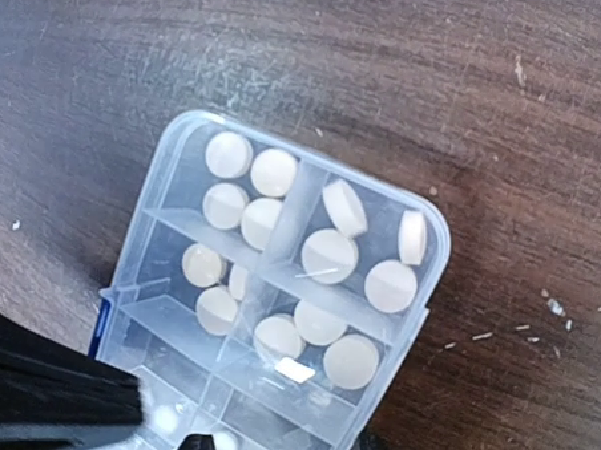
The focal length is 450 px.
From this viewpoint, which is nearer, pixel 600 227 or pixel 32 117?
pixel 600 227

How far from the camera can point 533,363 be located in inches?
3.52

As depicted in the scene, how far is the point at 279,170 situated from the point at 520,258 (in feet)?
0.188

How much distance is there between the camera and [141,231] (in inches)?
4.03

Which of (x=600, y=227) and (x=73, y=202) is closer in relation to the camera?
(x=600, y=227)

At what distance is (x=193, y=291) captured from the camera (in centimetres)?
11.0

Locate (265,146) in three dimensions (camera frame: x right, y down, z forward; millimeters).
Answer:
(-8, -18, 105)

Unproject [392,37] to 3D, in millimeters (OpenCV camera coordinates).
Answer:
(22, -44, 98)

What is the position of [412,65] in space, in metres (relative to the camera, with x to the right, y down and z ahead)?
(0.026, -0.036, 0.097)

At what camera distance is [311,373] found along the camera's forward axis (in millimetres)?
99

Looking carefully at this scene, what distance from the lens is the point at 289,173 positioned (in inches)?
3.96

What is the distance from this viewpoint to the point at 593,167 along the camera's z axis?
0.084 metres

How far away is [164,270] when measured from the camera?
10.9cm

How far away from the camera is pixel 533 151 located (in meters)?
0.089

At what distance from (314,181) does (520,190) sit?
46mm

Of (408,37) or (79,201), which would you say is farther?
(79,201)

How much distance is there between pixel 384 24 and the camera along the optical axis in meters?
0.098

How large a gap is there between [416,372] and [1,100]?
17.3 cm

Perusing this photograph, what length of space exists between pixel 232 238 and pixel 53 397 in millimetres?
54

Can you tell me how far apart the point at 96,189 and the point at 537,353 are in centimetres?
12.8
